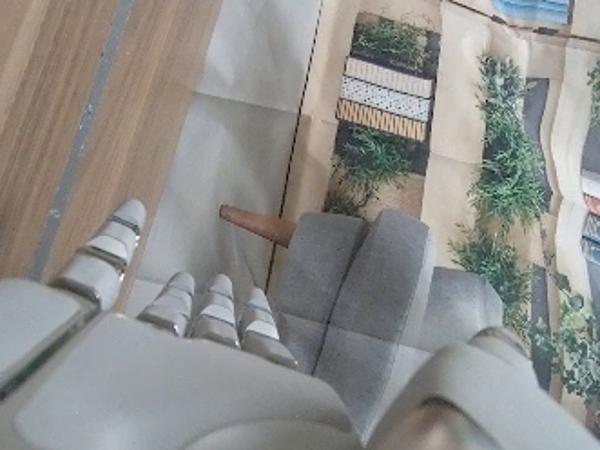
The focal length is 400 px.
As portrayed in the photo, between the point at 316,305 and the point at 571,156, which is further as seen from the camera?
the point at 571,156

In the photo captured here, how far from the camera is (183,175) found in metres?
0.527

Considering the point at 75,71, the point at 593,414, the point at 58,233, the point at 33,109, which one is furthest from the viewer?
the point at 593,414

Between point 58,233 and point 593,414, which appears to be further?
point 593,414

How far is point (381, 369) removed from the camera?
20.82 inches

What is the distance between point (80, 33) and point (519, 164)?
21.83 inches

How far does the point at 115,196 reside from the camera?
347 mm

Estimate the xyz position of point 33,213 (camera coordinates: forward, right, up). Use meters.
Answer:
(0.223, -0.150, 0.006)

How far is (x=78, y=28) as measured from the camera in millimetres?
221

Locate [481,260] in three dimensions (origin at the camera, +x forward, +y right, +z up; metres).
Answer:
(0.535, 0.238, -0.044)

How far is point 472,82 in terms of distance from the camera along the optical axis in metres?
0.599

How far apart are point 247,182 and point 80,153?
0.292 meters

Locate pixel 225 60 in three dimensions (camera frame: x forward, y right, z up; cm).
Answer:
(54.5, -10.0, 20.0)

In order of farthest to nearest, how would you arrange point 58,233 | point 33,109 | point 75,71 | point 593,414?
point 593,414 → point 58,233 → point 75,71 → point 33,109

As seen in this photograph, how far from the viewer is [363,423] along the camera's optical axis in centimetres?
52.8

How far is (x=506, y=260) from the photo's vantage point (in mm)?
540

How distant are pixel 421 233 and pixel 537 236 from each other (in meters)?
0.172

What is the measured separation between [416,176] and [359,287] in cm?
15.6

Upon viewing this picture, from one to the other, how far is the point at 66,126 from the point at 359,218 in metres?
0.364

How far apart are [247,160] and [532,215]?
39.7 centimetres

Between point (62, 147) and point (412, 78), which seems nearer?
point (62, 147)

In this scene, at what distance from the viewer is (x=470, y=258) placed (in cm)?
53.3

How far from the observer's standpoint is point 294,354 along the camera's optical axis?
53.2cm
